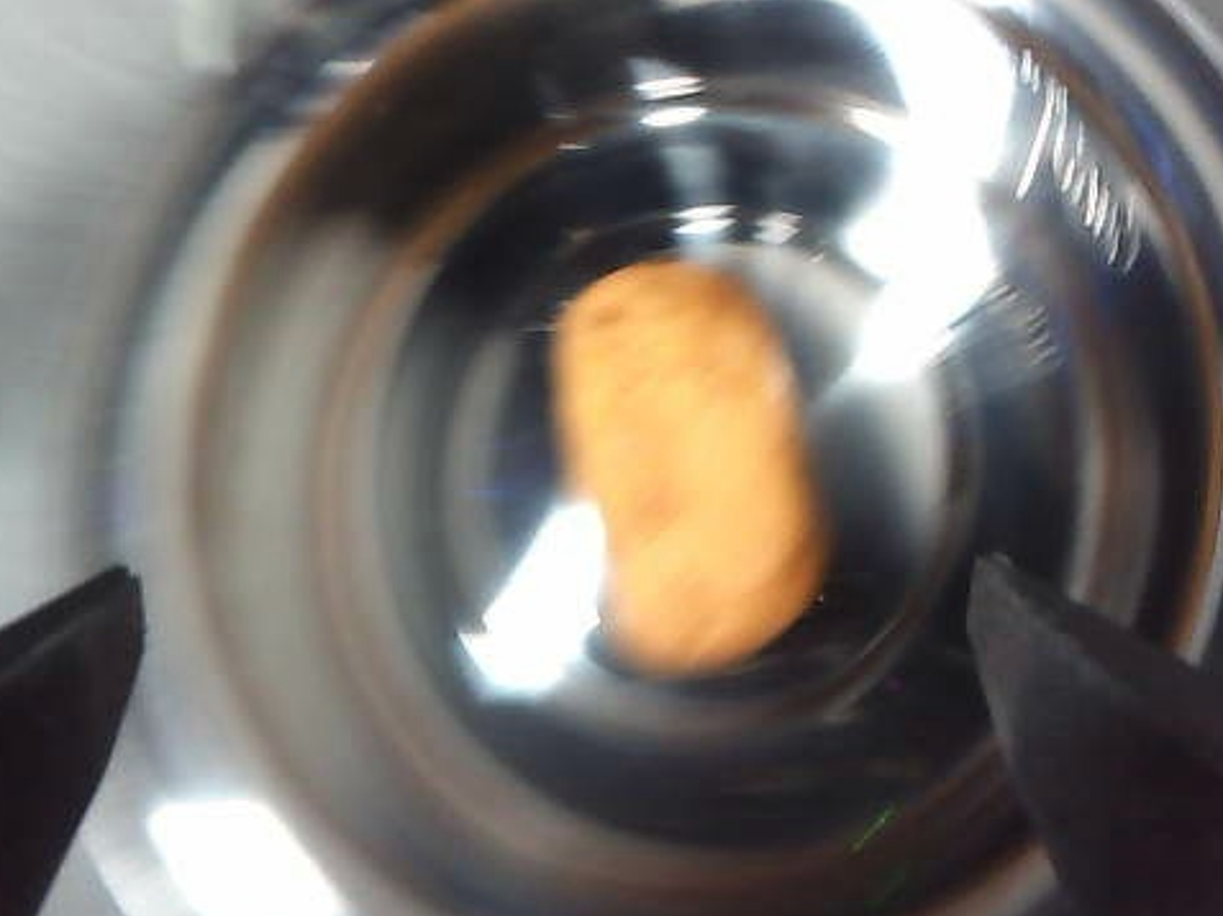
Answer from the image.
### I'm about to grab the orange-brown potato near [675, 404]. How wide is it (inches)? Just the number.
2.1

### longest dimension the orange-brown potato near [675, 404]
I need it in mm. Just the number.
92

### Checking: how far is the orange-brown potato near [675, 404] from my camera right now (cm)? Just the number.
24.9

